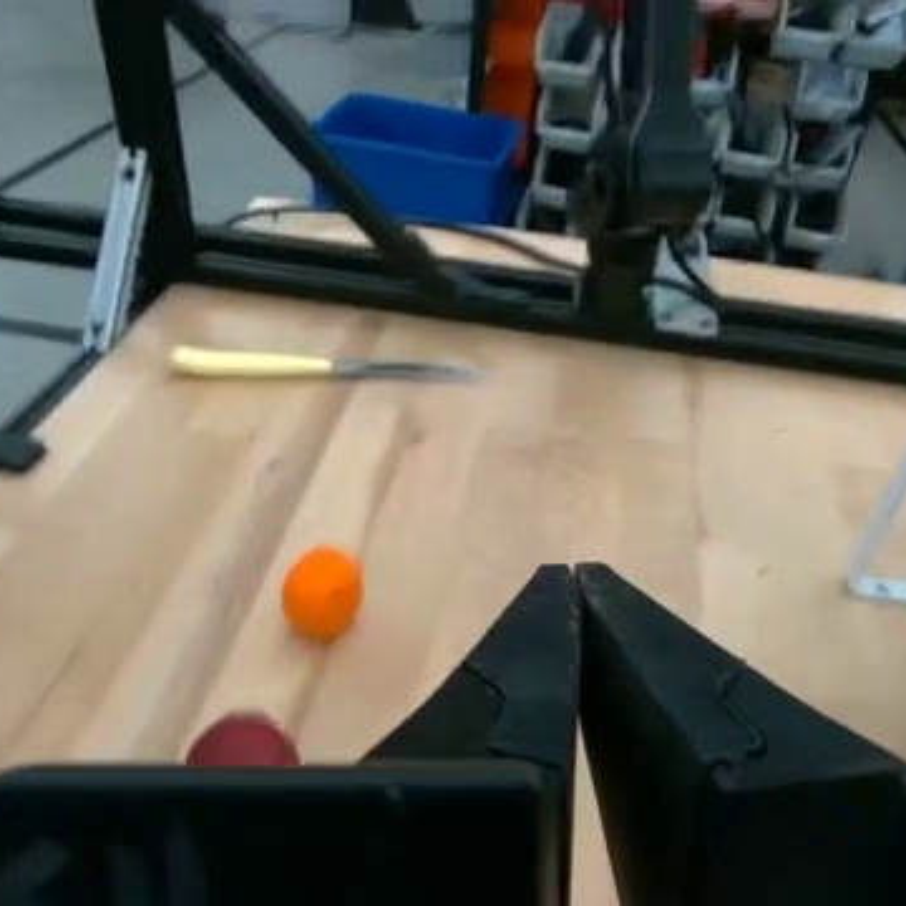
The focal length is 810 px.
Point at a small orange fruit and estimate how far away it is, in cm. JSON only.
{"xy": [325, 575], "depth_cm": 39.1}
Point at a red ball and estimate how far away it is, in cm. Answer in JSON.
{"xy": [242, 741], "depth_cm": 31.5}
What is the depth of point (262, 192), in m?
2.85
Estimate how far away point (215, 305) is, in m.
0.64
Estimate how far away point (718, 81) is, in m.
2.02
